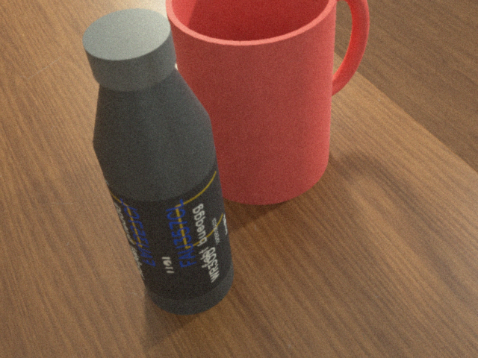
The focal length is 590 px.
I'm wondering whether the bottle is less wide than 30 mm. Answer yes or no.
No
Can you estimate how far the mug at (266,86) is from the bottle at (159,162) (millimetres)?
81 mm
Between the mug and the bottle, which is nearer the lens?
The bottle
